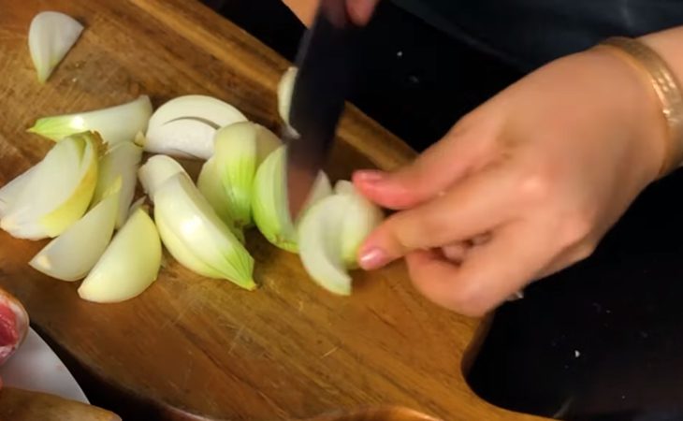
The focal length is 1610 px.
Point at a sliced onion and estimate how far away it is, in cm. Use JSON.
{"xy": [99, 122], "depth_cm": 84.7}
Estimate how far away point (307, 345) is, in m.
0.80
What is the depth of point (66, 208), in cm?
79.9
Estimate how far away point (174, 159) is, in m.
0.85
